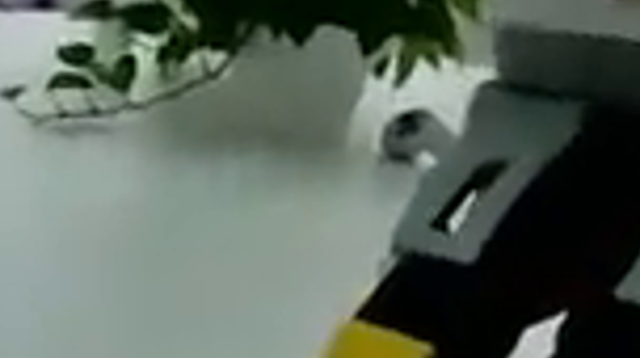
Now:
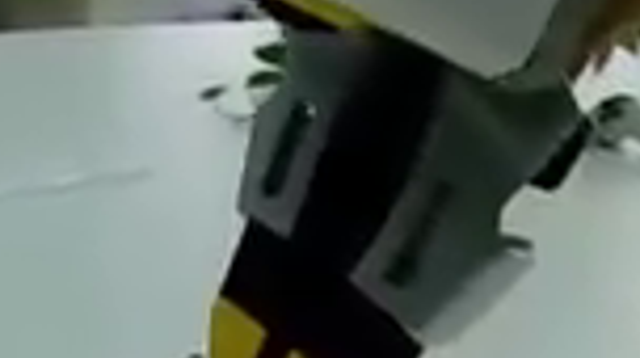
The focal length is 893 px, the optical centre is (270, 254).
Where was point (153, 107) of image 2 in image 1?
out of view
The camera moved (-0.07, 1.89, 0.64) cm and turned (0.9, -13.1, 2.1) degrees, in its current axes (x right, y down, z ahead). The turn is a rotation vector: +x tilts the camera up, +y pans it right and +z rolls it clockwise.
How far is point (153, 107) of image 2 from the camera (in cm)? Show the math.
Match in image 1: out of view, so can't triangulate
Estimated depth ≈ 83.5 cm
